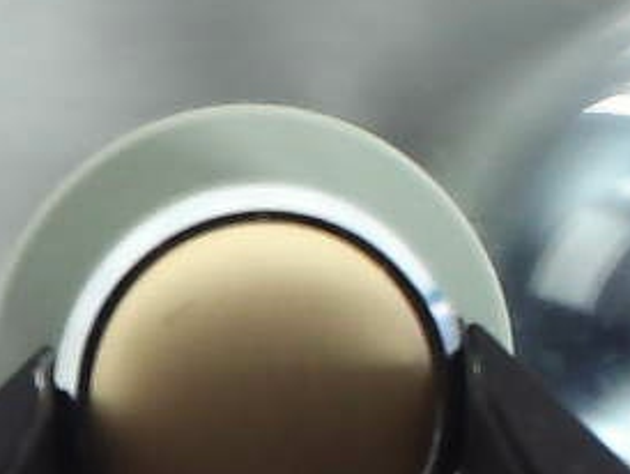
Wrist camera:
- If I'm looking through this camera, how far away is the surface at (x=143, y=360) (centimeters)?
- Around 10.9 cm.
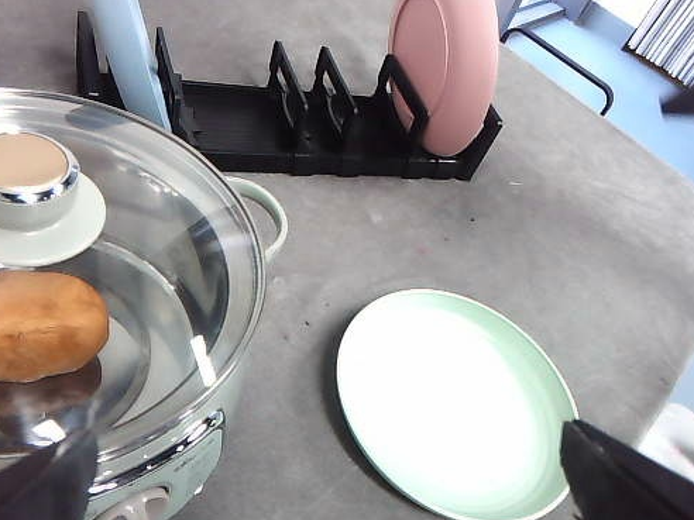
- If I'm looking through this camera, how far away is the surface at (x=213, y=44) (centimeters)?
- Around 76.2 cm.
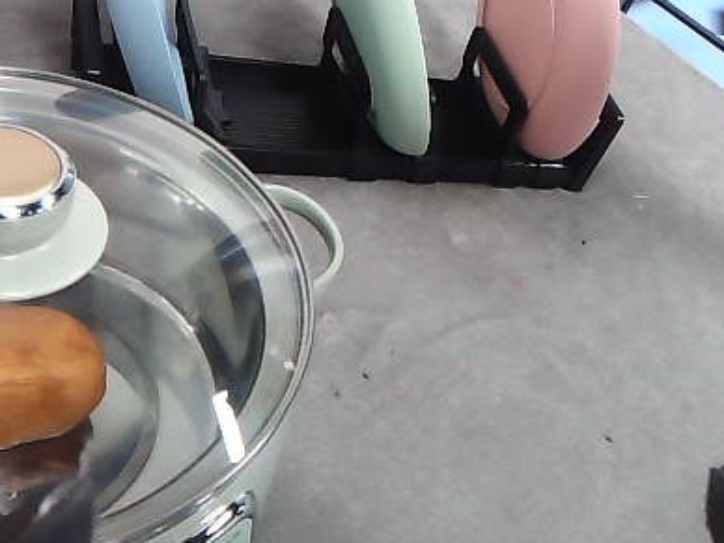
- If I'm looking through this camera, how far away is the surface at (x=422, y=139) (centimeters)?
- Around 62.2 cm.
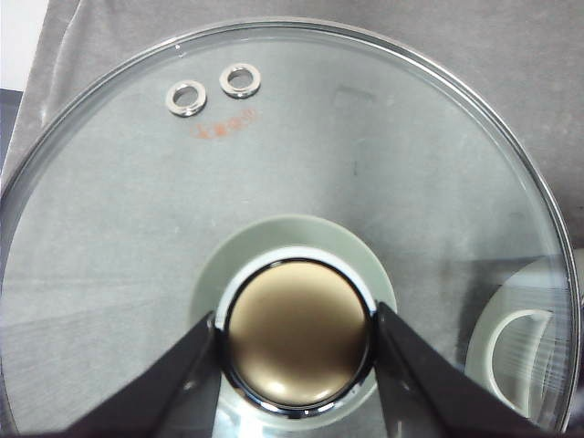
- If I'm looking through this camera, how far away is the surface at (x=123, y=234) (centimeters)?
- Around 41.9 cm.
